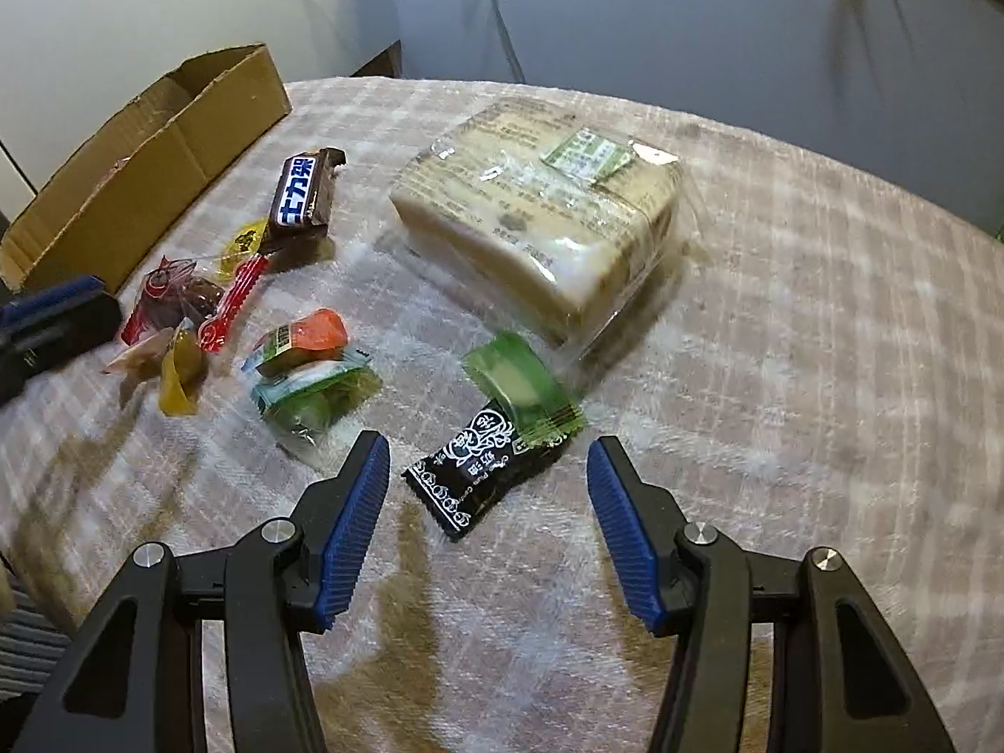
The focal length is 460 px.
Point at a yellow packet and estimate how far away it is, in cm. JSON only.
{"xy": [183, 366], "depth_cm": 16.6}
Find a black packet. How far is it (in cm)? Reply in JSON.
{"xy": [462, 480], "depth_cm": 13.9}
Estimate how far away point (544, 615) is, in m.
0.116
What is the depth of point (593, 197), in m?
0.161
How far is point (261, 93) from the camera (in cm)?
28.3
